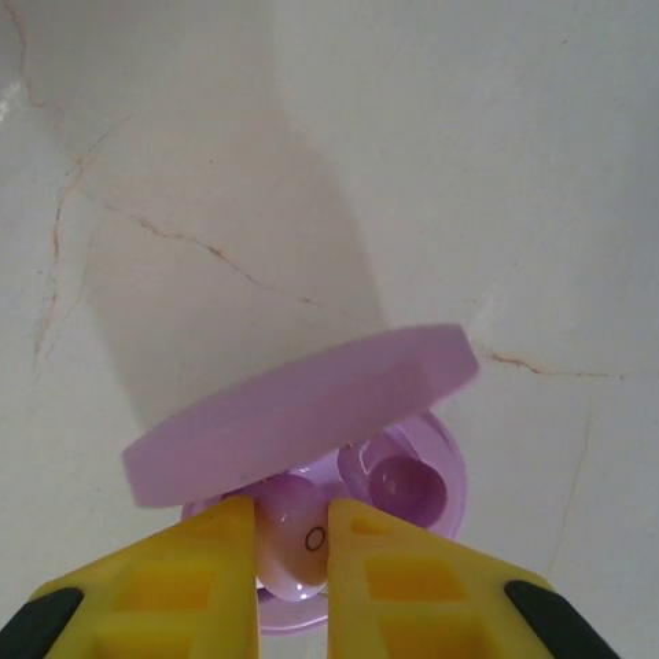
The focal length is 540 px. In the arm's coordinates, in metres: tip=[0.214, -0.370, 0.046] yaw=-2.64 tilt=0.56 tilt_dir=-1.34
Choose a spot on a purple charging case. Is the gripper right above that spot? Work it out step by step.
Purple charging case: at (341, 418)
Going straight down, the gripper lands at: (293, 529)
Gap right in the picture ≈ 0.003 m
Gap up in the picture ≈ 0.021 m
Picture right, in the arm's axes = (cos(yaw), sin(yaw)) = (cos(-2.64), sin(-2.64)) = (-0.877, -0.481)
Picture up, in the arm's axes = (-sin(yaw), cos(yaw)) = (0.481, -0.877)
Move = gap right * picture right + gap up * picture up = 0.003 * (-0.877, -0.481) + 0.021 * (0.481, -0.877) = (0.007, -0.020) m
Target = tip + move = (0.214, -0.370) + (0.007, -0.020) = (0.221, -0.390) m
Distance to move = sqrt(0.007^2 + (-0.020)^2) = 0.021 m
Lined up (within 0.02 m)? 0.021 >= 0.02, so no
